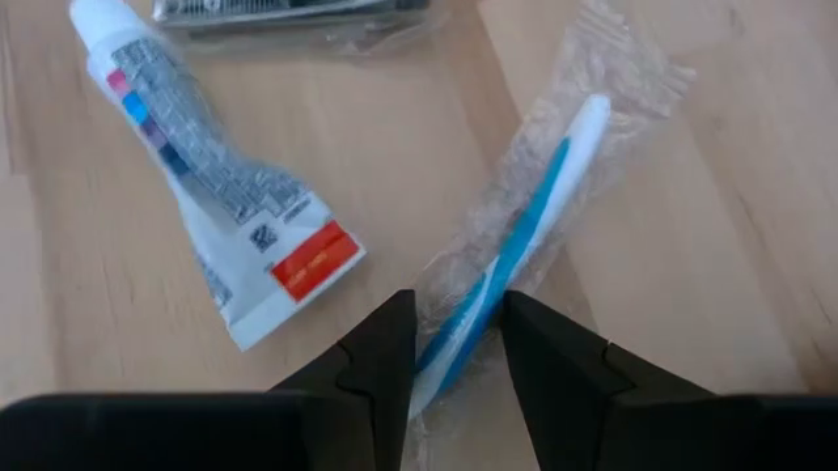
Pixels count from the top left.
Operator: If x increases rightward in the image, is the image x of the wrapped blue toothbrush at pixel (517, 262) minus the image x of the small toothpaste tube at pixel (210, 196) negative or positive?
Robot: Positive.
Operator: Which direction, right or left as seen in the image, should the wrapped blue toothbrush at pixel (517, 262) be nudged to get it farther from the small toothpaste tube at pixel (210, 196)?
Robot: Right.
